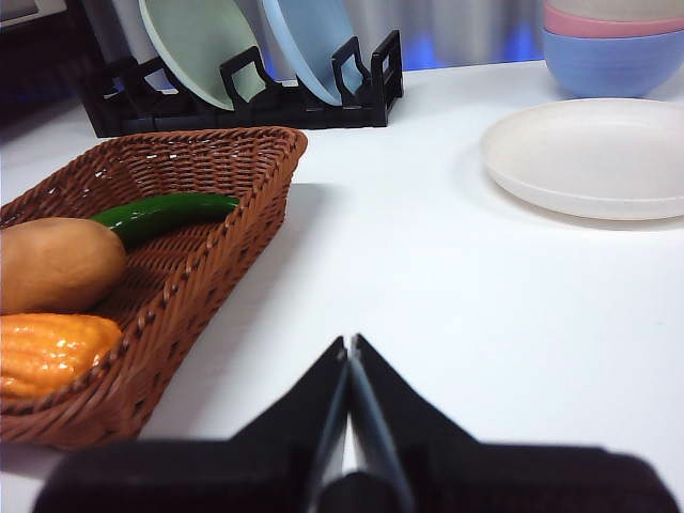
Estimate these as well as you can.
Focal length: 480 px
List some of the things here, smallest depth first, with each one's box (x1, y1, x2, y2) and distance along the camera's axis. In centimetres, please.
1. brown wicker basket: [0, 127, 307, 449], 24.0 cm
2. green cucumber: [91, 193, 239, 250], 36.0 cm
3. white plate: [481, 98, 684, 220], 41.6 cm
4. blue bowl: [543, 30, 684, 97], 47.4 cm
5. pink bowl: [544, 0, 684, 38], 49.6 cm
6. white plate: [262, 0, 362, 106], 59.3 cm
7. light green plate: [139, 0, 264, 110], 61.8 cm
8. black dish rack: [80, 30, 403, 137], 68.3 cm

